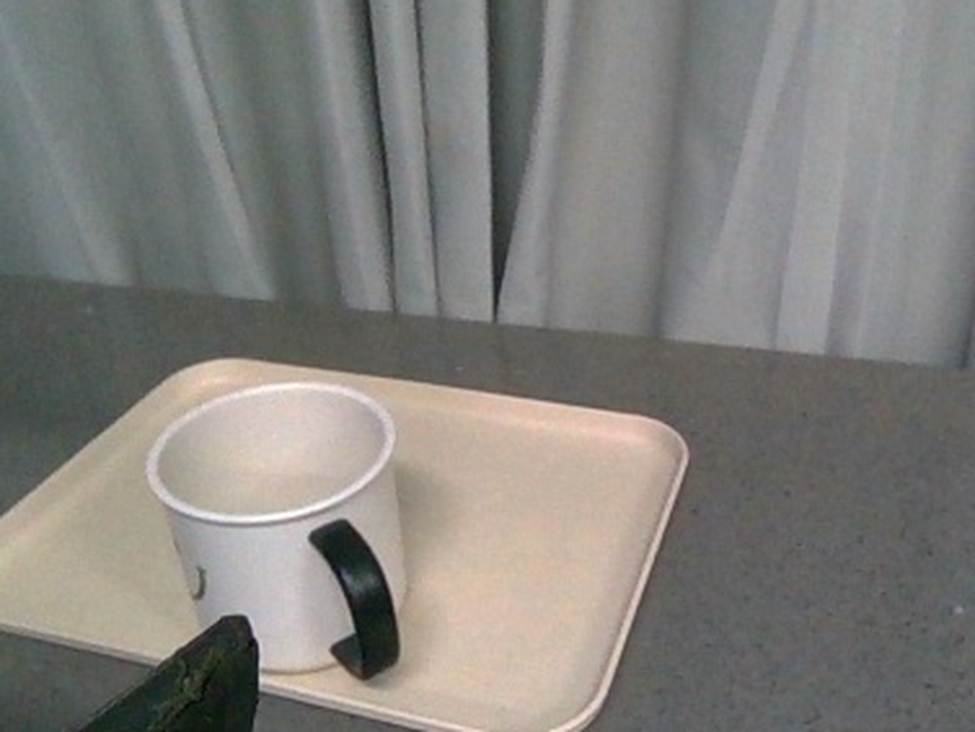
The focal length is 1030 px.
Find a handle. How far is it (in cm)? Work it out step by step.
Location: (358, 598)
Edges: (340, 520), (373, 677)
Span in pixels = sqrt((373 - 340)^2 + (677 - 520)^2) = 160 px
True span ≈ 6.1 cm
Distance = focal length * true span / span in pixels = 1030 * 6.1 / 160 = 39.3 cm
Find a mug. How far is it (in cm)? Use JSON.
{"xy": [265, 523], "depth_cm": 37.5}
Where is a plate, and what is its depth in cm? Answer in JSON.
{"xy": [549, 565], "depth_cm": 47.7}
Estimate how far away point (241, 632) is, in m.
0.097
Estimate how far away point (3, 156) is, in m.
0.714
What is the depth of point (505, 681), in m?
0.415
